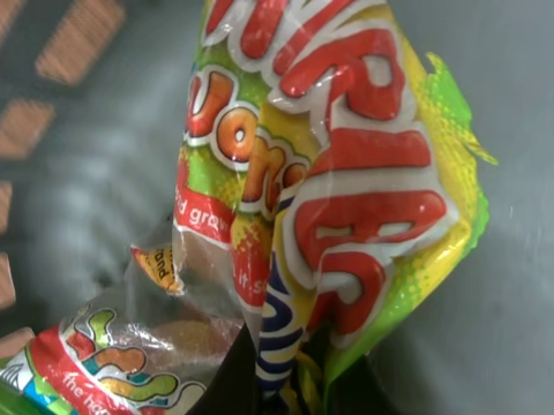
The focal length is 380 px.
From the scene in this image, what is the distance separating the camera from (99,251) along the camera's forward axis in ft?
0.471

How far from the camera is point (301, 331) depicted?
70 millimetres

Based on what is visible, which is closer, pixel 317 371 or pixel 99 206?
pixel 317 371

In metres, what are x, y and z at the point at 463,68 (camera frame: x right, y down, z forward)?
(0.047, -0.035, 0.093)

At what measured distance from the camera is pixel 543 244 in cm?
9.3

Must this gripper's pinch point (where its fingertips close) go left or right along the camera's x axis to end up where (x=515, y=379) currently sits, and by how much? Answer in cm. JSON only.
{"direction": "right", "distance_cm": 6.3}

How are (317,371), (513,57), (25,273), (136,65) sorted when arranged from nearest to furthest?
(317,371)
(513,57)
(136,65)
(25,273)

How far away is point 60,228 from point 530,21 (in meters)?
0.162

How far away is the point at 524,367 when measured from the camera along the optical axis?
0.322 ft

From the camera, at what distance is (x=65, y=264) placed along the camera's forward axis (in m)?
0.145

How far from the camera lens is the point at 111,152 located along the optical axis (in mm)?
135

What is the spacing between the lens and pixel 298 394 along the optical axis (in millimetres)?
59

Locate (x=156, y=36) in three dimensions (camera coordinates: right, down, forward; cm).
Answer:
(-3.8, -5.4, 11.9)

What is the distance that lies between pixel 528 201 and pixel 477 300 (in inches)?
1.17

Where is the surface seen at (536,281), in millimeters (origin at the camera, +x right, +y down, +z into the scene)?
(68, 19, 95)

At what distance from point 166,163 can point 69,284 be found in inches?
2.54

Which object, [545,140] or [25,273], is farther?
[25,273]

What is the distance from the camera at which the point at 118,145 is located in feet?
0.438

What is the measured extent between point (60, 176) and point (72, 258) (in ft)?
0.103

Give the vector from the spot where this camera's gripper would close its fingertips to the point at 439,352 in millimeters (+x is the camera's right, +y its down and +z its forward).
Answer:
(45, 8, 12)

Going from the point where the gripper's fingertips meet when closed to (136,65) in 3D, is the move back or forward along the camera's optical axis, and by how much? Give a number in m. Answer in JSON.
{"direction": "forward", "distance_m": 0.028}

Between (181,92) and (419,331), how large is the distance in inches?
4.12

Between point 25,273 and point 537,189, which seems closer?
point 537,189

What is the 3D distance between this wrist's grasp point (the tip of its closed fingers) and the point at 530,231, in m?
0.069

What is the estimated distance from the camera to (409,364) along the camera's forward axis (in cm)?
11.0

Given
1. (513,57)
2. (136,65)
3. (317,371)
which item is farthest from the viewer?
(136,65)
